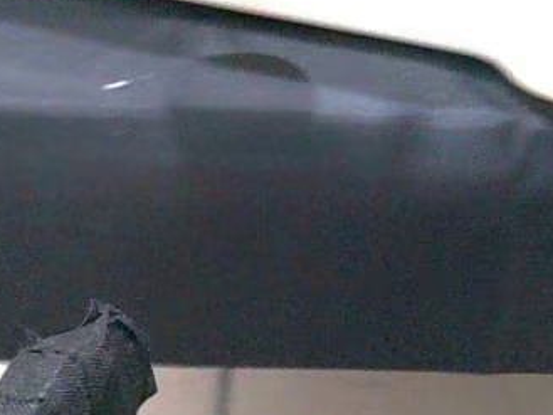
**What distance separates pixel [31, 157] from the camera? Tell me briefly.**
Close to 9.6 in.

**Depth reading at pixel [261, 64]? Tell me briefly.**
Approximately 9.7 in.

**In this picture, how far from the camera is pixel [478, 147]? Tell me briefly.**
Depth: 8.8 in.

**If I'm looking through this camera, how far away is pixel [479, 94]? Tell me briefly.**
Maybe 9.2 in.

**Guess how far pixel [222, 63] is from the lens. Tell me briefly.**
Depth: 9.8 in.

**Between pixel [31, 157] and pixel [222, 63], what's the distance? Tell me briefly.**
My estimate is 2.9 in.

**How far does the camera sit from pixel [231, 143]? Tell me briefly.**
Somewhere near 9.2 in.

